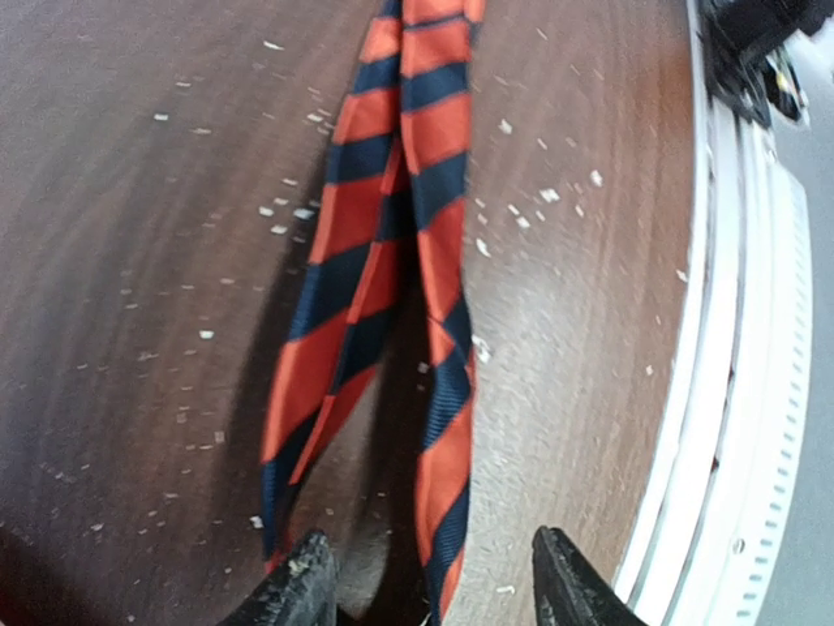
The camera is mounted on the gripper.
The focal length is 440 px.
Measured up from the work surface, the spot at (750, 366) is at 0.0 centimeters.
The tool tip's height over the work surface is 6.3 centimeters.
